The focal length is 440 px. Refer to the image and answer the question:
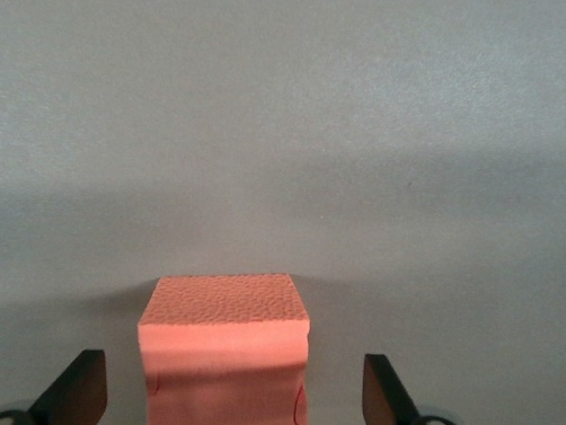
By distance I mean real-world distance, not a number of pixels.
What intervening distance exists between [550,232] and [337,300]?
4.25 inches

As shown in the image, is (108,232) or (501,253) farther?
(501,253)

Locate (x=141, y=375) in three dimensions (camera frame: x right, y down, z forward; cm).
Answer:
(-6.6, 7.6, 19.9)

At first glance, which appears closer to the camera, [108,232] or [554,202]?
[108,232]

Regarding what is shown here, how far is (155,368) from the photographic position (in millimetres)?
139

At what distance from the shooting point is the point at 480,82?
0.658ft

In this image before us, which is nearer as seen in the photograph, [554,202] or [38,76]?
[38,76]

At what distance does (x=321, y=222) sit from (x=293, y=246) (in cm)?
1.7

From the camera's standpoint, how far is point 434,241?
207 mm

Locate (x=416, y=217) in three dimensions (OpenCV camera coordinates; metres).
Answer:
(0.061, 0.002, 0.205)

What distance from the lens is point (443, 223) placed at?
207 mm

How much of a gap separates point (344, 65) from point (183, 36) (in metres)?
0.070

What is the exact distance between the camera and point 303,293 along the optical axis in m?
0.203

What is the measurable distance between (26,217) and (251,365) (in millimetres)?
120

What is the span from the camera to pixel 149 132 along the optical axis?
0.186m

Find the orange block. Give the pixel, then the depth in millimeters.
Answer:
(226, 389), 143 millimeters

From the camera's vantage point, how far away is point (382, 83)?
0.195 metres

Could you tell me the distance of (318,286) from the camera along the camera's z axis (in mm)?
203
